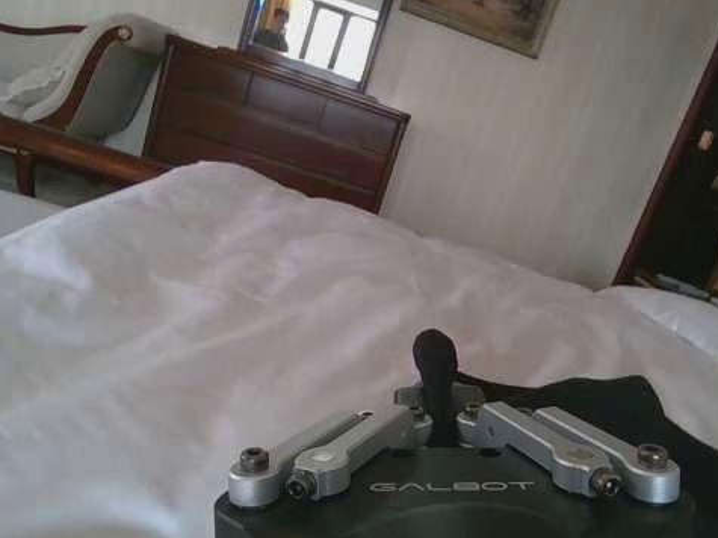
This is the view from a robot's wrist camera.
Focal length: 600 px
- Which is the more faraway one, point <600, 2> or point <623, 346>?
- point <600, 2>
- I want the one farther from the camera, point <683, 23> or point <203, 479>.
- Point <683, 23> is further.
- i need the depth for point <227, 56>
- Looks like 2.77 metres.
